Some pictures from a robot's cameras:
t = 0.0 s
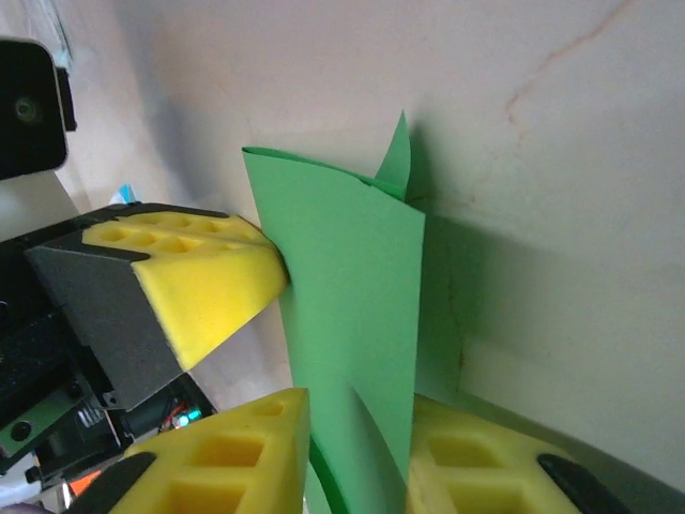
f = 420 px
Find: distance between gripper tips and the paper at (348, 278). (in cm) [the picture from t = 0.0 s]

around 3.0 cm

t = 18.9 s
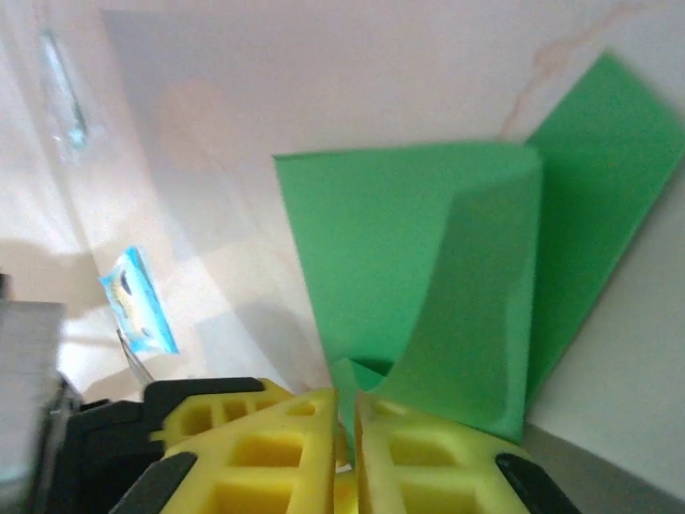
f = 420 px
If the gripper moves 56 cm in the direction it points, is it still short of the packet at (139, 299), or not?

nope

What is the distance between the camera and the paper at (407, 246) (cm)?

around 8.7 cm

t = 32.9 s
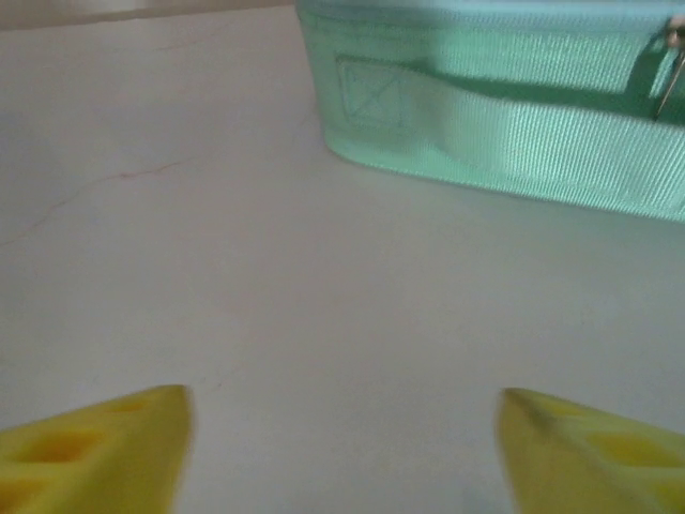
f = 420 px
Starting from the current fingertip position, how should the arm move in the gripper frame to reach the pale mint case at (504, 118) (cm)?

6.4 cm right; 4.6 cm up; 10.9 cm forward

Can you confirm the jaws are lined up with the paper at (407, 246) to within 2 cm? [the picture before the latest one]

nope

